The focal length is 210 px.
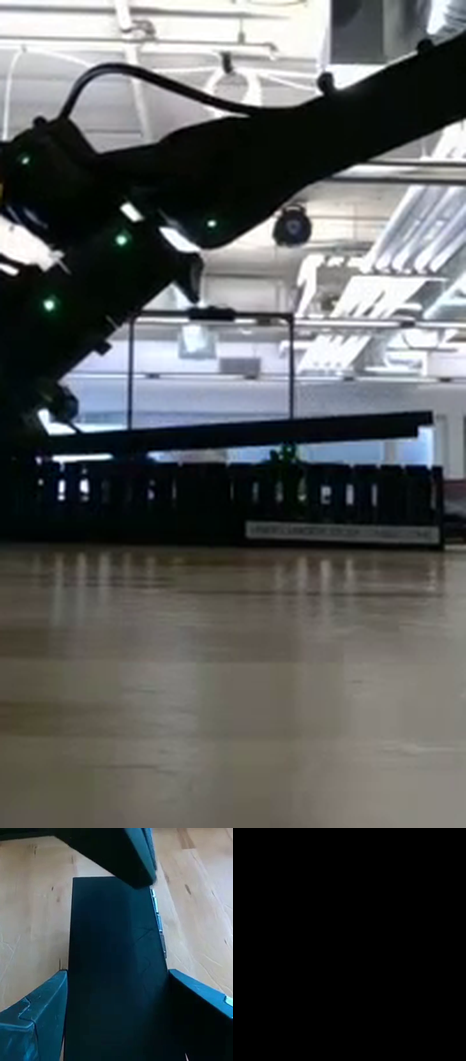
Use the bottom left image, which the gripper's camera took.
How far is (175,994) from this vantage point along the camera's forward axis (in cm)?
9.4

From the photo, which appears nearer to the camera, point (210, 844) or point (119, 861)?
point (119, 861)

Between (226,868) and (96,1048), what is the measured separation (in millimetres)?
211

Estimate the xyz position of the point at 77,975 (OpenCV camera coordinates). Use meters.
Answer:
(-0.018, 0.014, 0.096)

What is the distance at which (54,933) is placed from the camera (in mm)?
177

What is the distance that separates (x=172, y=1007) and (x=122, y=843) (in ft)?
0.233

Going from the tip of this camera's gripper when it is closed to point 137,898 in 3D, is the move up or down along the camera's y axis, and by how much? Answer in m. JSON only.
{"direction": "up", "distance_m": 0.045}

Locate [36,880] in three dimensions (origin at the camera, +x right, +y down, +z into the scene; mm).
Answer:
(-81, -64, 205)

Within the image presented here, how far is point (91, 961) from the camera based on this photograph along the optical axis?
0.100 m

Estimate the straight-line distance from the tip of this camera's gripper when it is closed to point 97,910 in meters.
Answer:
0.040

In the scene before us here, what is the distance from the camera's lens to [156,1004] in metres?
0.091

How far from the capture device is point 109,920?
111 mm

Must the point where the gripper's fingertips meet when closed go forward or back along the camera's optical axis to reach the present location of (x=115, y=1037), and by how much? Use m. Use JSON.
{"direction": "back", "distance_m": 0.026}

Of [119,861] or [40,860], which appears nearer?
[119,861]

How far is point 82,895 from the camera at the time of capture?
0.120m

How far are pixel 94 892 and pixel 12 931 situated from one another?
0.098 meters

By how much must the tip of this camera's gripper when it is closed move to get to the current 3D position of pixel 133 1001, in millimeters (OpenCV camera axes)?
(4, 5, -19)

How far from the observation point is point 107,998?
9.1 centimetres

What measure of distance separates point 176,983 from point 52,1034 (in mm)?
55

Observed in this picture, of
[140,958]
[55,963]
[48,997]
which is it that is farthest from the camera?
[55,963]

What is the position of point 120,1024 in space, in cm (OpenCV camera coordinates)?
(0.2, 3.3, 8.6)

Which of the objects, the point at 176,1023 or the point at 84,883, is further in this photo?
the point at 84,883

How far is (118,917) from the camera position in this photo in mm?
112

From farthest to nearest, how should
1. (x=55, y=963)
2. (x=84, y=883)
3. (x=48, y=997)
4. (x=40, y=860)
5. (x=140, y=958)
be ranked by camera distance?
(x=40, y=860), (x=55, y=963), (x=84, y=883), (x=140, y=958), (x=48, y=997)

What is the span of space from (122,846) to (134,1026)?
71 mm

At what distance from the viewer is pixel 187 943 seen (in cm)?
17.5
